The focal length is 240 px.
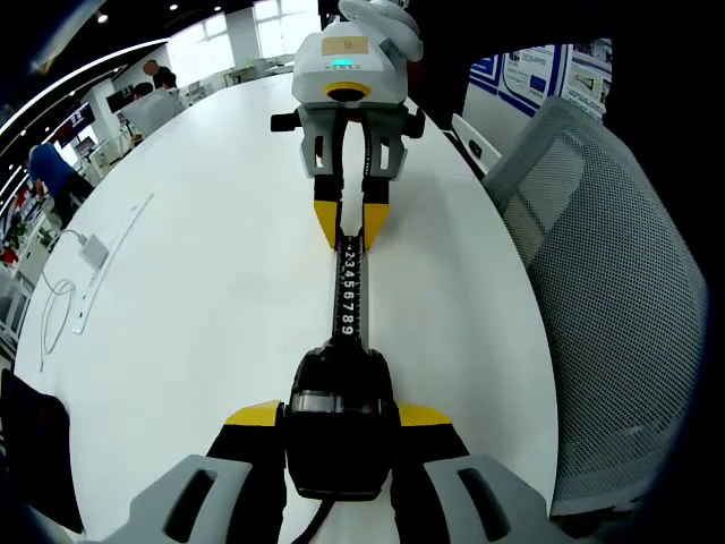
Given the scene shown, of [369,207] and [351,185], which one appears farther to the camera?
[351,185]

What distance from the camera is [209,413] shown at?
0.150m

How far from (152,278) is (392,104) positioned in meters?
0.309

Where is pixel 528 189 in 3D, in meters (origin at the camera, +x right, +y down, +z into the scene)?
(0.249, -0.134, 0.240)

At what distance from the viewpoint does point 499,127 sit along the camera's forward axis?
1.300 ft

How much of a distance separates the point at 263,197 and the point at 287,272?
129mm

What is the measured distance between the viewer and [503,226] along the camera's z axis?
24.3 cm

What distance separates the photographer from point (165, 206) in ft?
0.980

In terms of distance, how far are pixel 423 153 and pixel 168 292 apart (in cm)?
40.6

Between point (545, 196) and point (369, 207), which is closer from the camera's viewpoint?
point (369, 207)

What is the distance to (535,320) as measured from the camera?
0.590 ft

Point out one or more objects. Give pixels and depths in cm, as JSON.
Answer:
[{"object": "case", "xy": [340, 426], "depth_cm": 7.5}]

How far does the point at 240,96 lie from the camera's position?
73.2 centimetres

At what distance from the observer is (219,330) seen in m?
0.187

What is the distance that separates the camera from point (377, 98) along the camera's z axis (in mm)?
128

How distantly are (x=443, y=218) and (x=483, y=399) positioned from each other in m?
0.192

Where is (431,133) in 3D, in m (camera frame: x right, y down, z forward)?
(0.166, -0.305, 0.383)

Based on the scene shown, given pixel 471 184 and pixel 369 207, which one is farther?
pixel 471 184
